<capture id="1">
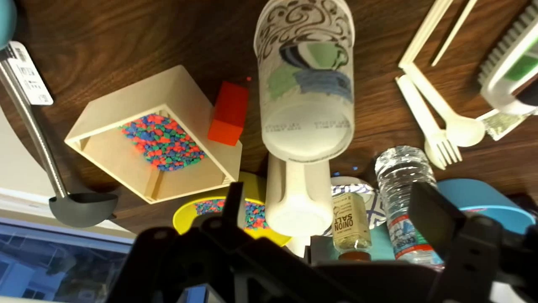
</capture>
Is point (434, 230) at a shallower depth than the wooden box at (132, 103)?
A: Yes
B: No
A

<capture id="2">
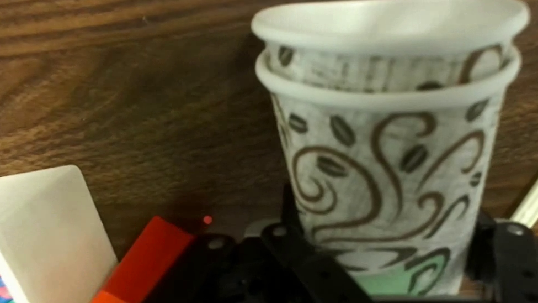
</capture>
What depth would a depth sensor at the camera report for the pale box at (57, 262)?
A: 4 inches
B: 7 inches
B

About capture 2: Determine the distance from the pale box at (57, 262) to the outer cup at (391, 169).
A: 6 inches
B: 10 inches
A

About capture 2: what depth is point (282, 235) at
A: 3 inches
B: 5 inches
B

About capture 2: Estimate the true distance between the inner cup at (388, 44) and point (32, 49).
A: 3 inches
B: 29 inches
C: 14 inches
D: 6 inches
D

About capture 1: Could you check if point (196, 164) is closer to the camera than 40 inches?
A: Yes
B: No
A

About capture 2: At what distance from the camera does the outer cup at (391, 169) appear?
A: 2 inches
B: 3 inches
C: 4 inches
C

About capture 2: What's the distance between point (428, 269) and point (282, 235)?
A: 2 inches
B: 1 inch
A

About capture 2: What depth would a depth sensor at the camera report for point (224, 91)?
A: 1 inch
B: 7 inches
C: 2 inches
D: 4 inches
B

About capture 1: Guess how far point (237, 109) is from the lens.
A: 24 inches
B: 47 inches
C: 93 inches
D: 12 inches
D

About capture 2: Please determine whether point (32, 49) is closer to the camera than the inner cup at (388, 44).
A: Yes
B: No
B

